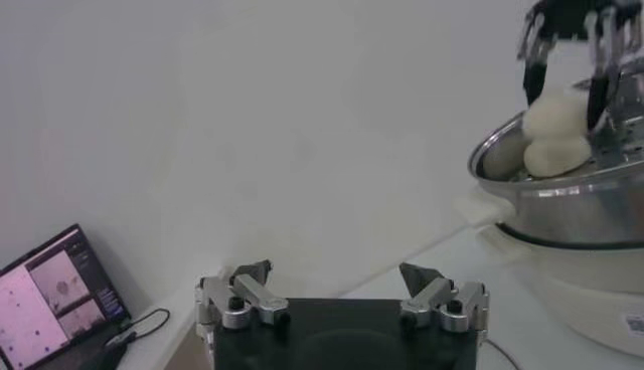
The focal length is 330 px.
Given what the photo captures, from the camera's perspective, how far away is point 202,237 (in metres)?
0.761

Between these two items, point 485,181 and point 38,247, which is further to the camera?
point 38,247

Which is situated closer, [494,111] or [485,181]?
[485,181]

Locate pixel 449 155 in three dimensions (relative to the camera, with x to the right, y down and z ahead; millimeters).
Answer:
(265, -73, 690)

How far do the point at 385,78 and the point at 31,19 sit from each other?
0.742 m

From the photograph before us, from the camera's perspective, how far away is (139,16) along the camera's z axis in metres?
0.669

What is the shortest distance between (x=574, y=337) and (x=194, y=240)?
2.309 ft

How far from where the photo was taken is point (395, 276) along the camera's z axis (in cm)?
71.0

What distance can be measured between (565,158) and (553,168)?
0.018 meters

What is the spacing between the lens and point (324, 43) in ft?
2.154

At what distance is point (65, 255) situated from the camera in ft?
2.494

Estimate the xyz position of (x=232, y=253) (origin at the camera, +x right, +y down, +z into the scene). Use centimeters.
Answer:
(-20.5, 14.6, 76.4)

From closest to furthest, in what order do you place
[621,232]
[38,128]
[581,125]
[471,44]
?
[621,232], [581,125], [471,44], [38,128]

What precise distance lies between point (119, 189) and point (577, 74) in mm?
997

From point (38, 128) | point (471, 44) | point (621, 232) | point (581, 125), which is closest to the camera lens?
point (621, 232)

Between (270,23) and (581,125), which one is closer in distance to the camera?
(581,125)

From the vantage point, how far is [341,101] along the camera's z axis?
0.678 meters

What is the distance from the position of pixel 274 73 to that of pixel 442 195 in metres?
0.434

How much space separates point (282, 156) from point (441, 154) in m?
0.333

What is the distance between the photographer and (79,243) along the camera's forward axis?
0.752 metres

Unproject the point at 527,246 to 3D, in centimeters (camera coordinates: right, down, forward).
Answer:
(22.2, 6.1, 35.6)

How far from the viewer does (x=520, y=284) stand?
51.0 cm

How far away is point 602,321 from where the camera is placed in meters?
0.340
